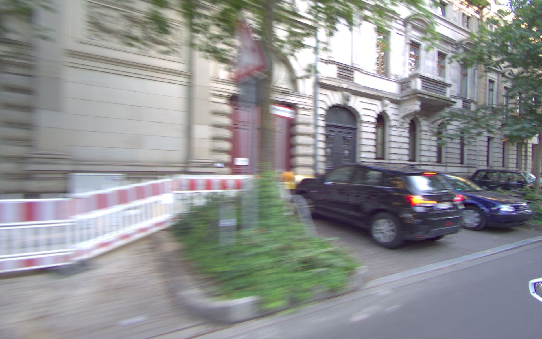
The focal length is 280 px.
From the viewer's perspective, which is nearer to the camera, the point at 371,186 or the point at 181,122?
the point at 371,186

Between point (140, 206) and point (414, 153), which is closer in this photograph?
point (140, 206)

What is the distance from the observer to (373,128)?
14.3 metres

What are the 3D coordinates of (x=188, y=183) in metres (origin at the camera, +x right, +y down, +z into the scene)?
(-1.94, 0.26, 6.40)

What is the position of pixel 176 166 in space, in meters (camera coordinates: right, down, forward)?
(-3.00, -0.16, 8.60)

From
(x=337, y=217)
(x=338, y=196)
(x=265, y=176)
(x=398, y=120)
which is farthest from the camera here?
(x=398, y=120)

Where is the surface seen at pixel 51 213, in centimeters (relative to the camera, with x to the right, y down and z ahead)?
(-309, 56, 388)

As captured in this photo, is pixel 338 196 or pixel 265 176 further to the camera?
pixel 338 196

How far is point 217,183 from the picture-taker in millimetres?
6864

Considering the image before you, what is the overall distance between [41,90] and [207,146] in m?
4.40

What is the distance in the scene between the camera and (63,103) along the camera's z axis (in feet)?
24.0

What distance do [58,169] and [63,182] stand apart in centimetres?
34

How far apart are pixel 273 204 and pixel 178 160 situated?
5.59 meters

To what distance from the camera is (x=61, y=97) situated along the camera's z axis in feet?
23.6

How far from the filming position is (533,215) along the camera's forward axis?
315 inches

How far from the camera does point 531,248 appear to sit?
5964 millimetres

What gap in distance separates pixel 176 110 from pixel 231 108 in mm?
2050

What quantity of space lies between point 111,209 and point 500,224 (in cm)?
885

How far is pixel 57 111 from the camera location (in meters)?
7.08

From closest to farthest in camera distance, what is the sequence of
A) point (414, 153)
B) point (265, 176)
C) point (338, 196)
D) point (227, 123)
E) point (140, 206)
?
point (265, 176)
point (140, 206)
point (338, 196)
point (227, 123)
point (414, 153)

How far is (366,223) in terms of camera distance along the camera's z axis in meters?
5.91

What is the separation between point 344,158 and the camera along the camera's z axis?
13142 mm

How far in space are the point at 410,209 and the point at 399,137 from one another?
34.8ft
